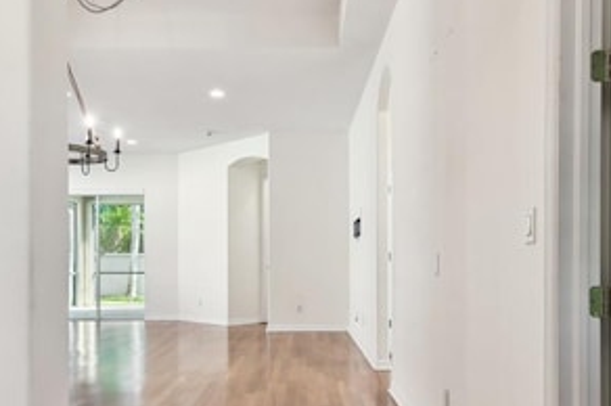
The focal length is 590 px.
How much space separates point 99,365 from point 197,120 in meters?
3.42

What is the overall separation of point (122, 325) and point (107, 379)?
4.26 meters

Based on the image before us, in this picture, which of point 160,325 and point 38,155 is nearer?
point 38,155

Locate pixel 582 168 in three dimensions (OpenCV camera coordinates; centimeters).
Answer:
(76, -9, 165)

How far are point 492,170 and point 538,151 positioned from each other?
432 millimetres

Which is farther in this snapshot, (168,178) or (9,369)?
(168,178)

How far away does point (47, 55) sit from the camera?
2.07m

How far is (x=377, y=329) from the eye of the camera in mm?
5438

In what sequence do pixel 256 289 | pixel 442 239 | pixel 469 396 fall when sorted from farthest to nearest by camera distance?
pixel 256 289 → pixel 442 239 → pixel 469 396

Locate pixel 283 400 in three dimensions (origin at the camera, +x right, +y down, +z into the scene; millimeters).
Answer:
(-162, 1436, 4126)

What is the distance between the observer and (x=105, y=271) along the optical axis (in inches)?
416

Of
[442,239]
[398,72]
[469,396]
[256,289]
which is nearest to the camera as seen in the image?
[469,396]

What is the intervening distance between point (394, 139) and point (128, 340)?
468 cm

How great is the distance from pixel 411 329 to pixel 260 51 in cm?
286

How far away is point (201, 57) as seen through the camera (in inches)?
214

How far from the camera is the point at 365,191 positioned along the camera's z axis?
6315 millimetres

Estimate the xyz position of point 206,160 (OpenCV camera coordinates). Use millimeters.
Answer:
(-1585, -634, 9459)

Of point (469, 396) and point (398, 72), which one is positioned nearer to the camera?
point (469, 396)

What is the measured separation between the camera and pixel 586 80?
1675 millimetres

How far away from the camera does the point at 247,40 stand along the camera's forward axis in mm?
5247

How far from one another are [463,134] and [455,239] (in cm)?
46

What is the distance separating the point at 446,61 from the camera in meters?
2.93

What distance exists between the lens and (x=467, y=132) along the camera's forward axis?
2538mm
